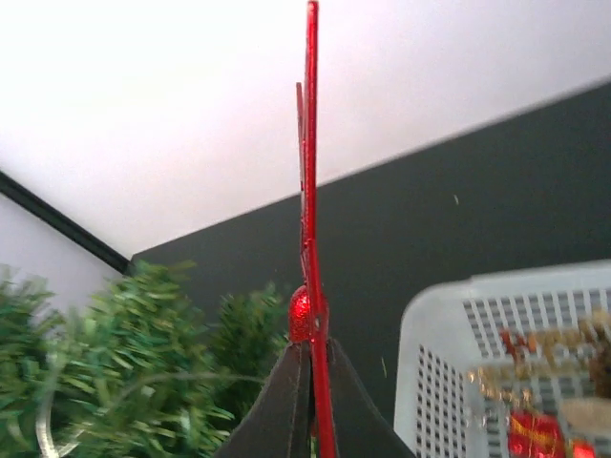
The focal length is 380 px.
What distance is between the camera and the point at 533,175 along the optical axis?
1.581ft

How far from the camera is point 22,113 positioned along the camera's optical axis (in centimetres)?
66.2

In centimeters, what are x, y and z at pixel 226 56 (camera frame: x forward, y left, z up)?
(55.0, 11.1, 25.7)

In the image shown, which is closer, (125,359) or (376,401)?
(125,359)

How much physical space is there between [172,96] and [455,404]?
0.584 m

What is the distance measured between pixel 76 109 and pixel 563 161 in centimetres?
75.7

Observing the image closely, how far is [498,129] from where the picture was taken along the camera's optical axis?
56.3 cm

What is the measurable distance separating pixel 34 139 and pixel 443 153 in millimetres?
746

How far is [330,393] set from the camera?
0.222ft

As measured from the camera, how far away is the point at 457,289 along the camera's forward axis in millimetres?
328

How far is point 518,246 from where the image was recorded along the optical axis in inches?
17.06

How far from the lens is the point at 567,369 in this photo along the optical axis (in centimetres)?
32.8

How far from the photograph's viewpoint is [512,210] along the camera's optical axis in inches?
18.39

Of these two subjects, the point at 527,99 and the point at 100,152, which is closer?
the point at 527,99

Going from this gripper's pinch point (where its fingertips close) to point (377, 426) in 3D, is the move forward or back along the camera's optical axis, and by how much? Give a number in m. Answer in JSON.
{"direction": "back", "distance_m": 0.040}

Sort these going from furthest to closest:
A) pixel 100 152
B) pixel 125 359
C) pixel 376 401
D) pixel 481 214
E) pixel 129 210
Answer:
1. pixel 129 210
2. pixel 100 152
3. pixel 481 214
4. pixel 376 401
5. pixel 125 359

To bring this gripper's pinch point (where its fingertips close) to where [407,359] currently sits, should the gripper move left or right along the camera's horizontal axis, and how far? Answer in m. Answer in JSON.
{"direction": "right", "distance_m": 0.087}

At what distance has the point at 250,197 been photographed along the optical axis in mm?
773

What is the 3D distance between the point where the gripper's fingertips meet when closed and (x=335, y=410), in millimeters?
35

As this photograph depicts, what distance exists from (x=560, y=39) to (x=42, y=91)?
0.792 m

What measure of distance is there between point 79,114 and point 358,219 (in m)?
0.520

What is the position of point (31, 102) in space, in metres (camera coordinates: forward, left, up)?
(0.644, 0.470, 0.223)

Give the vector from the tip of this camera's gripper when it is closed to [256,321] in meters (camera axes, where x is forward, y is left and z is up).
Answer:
(0.130, 0.030, -0.022)

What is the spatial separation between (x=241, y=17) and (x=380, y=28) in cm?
19.0

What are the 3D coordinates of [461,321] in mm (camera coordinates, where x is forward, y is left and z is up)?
(342, -147, -84)

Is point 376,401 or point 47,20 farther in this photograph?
point 47,20

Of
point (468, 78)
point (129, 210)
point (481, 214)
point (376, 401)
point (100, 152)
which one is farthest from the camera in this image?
point (129, 210)
